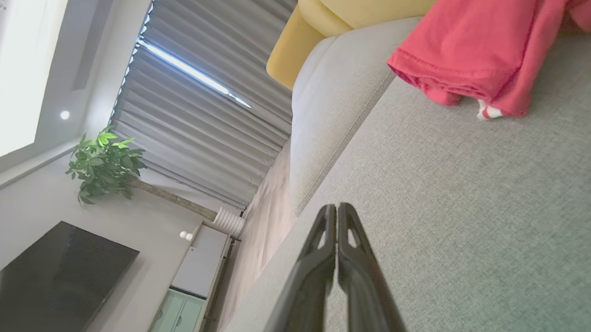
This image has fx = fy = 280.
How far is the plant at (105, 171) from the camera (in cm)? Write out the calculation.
True size ≈ 67.6 cm
Edges: (100, 132), (108, 193)
Size in the image = √((108 − 100)² + (193 − 132)²) = 62 px
Distance = focal length × true size / size in the image = 280 × 67.6 / 62 = 305.3 cm
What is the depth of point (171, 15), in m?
3.04
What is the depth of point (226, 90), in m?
3.46
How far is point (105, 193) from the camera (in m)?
2.99
